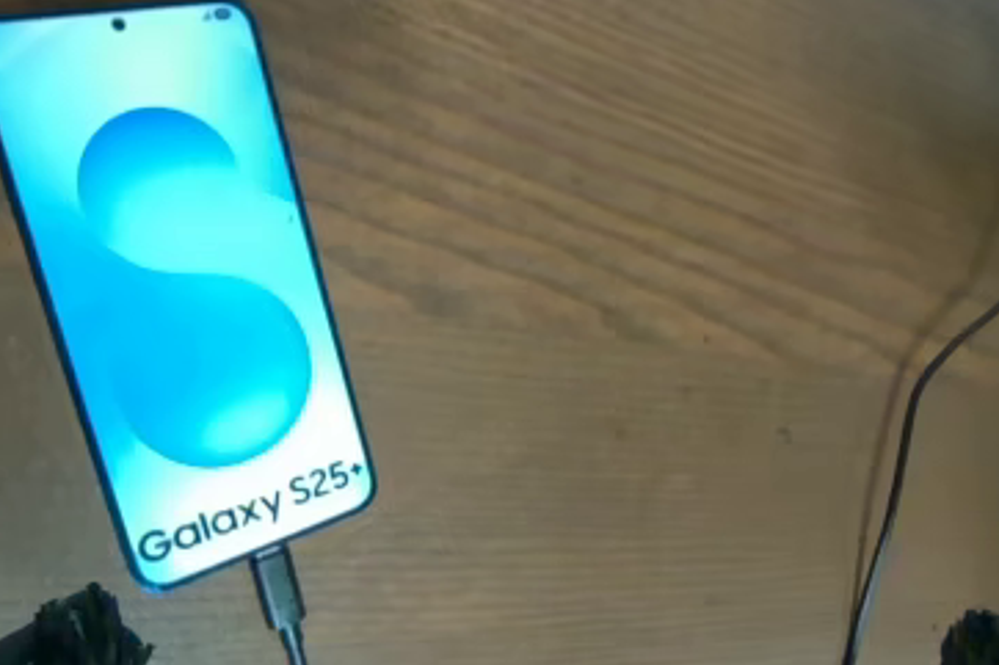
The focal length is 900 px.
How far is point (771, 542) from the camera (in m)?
0.401
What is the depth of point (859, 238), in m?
0.434
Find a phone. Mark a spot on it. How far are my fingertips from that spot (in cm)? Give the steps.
Where the fingertips would meet: pixel (525, 663), depth ≈ 9.5 cm
Phone: pixel (125, 95), depth ≈ 23.8 cm
Forward = object depth − fingertip depth = 23.8 − 9.5 = 14.3 cm
Right of the fingertips ≈ -10.8 cm
Down from the fingertips ≈ -10.1 cm
Distance = √(forward² + right² + down²) = √(14.3² + (-10.8)² + (-10.1)²) = 20.6 cm
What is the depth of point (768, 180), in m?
0.396
